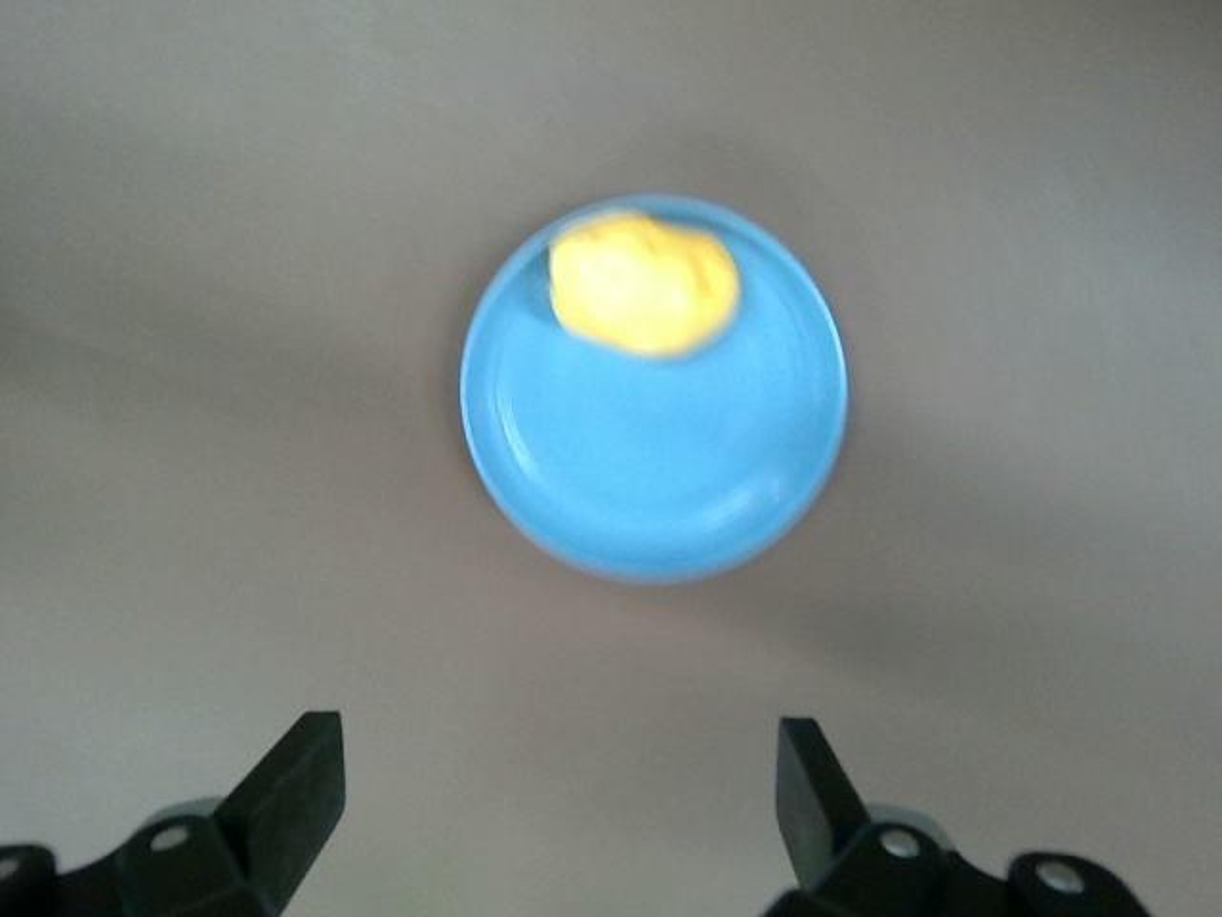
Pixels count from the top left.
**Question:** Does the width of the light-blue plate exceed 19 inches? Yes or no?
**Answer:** no

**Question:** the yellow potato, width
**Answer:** I'd put it at 3.4 inches.

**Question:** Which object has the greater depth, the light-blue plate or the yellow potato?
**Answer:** The light-blue plate is the farther one.

